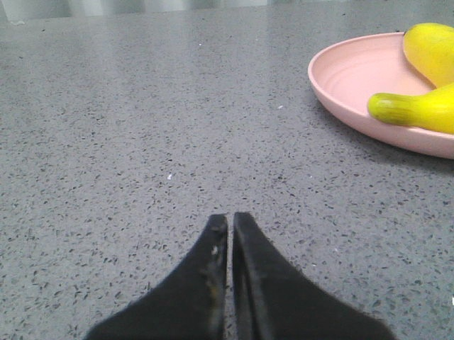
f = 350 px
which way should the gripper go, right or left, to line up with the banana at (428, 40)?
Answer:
right
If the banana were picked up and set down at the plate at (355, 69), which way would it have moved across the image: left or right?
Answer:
left
